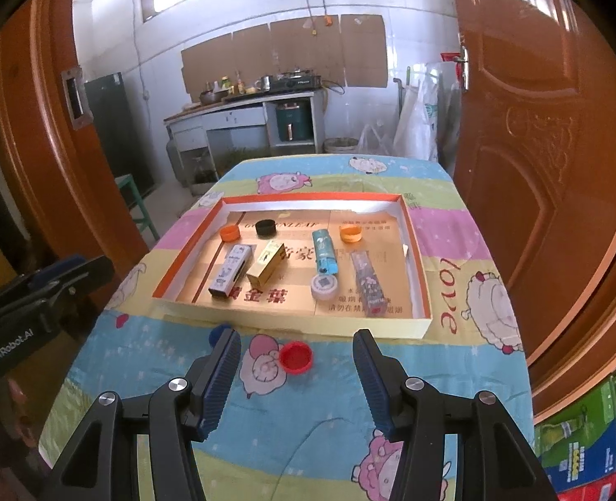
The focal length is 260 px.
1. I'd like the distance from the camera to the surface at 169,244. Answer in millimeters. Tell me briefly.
Maybe 386 millimetres.
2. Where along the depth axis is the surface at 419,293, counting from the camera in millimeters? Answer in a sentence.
The depth is 247 millimetres.
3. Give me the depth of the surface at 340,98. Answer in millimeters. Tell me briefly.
Around 1768 millimetres.
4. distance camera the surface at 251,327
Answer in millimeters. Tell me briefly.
Depth: 245 millimetres.
